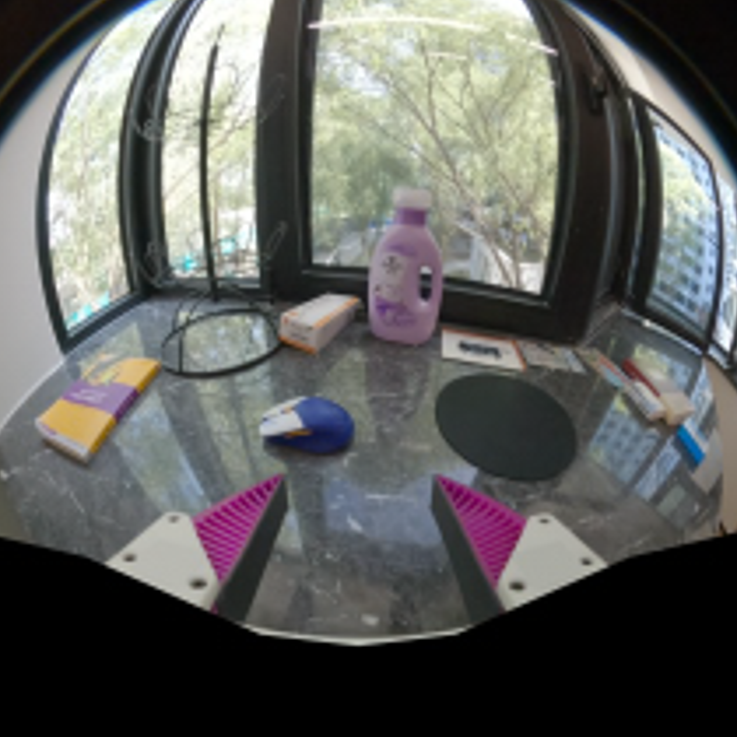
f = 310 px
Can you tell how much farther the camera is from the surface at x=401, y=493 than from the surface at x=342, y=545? 53 millimetres
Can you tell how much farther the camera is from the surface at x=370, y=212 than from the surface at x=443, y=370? 97 millimetres
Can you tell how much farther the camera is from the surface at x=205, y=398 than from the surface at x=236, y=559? 321 millimetres
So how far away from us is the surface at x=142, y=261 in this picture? 691 millimetres
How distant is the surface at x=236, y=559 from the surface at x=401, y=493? 238 millimetres
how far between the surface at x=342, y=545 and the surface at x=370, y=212 596 millimetres
